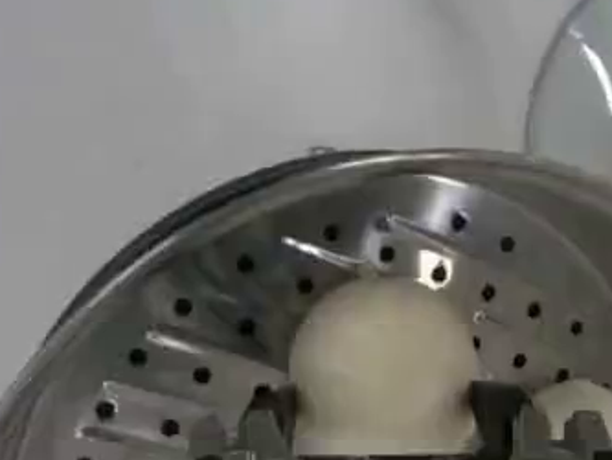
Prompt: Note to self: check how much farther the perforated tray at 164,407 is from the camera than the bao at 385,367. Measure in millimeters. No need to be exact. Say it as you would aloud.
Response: Forty-five millimetres

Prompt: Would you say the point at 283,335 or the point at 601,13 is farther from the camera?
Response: The point at 601,13

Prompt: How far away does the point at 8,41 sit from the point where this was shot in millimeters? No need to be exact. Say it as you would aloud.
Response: Three hundred fifty millimetres

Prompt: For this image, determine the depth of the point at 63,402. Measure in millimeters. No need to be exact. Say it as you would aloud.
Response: Two hundred twenty-two millimetres

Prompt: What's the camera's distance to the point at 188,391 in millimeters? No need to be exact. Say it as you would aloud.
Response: Two hundred thirty-two millimetres

